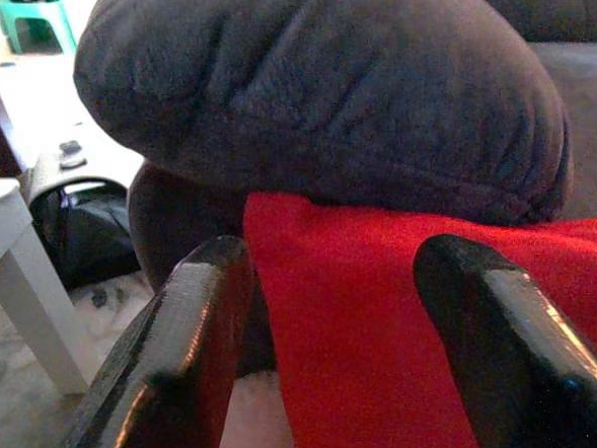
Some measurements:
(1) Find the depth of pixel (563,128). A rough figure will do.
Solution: Approx. 19 cm
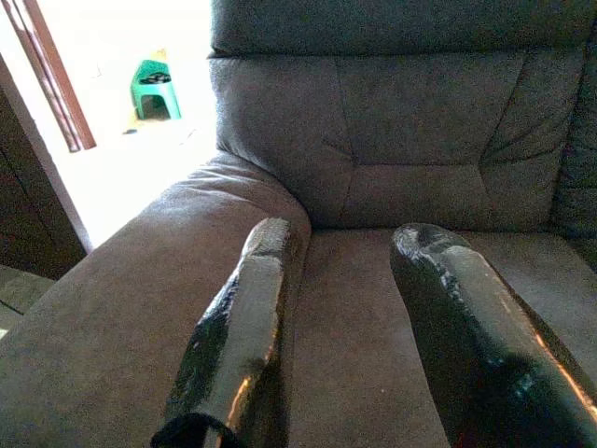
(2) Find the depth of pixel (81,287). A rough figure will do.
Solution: Approx. 43 cm
